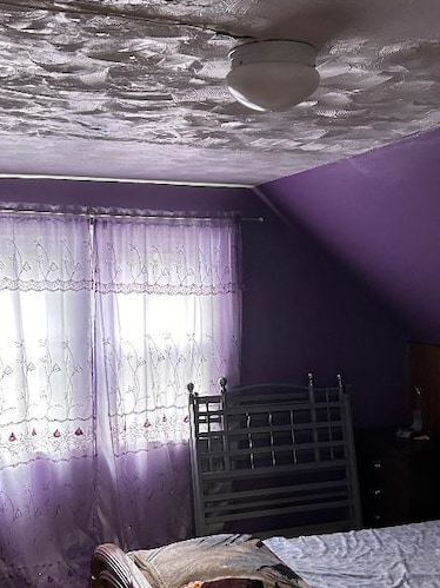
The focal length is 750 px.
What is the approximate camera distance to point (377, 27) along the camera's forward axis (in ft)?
5.83

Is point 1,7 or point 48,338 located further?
point 48,338

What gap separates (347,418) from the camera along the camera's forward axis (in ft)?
15.5

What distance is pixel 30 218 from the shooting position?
419cm

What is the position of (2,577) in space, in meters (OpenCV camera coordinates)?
(-1.24, 1.62, 4.19)

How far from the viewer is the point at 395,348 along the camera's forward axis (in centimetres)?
512

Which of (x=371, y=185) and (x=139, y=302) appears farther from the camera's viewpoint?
(x=139, y=302)

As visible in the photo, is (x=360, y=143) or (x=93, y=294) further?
(x=93, y=294)

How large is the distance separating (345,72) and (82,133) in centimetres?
125

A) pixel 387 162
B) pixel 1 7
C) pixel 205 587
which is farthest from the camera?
pixel 387 162

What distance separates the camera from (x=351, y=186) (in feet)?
12.7

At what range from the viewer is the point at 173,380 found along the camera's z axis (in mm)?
4512

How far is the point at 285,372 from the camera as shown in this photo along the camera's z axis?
4.87 metres

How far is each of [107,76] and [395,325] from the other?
3.43 meters

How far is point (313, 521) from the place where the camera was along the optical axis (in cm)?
491

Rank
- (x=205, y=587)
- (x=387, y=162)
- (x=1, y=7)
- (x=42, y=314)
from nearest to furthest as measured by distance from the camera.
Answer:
1. (x=1, y=7)
2. (x=205, y=587)
3. (x=387, y=162)
4. (x=42, y=314)

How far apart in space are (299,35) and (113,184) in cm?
275

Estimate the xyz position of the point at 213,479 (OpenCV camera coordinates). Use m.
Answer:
(-0.04, 1.11, 4.43)

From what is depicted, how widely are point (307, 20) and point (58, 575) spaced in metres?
3.58

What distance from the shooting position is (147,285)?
4428 millimetres

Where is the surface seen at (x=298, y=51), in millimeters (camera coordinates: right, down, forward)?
(190, -590, 1845)

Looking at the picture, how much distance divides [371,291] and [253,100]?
329 centimetres

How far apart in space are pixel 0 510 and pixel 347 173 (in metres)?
2.65
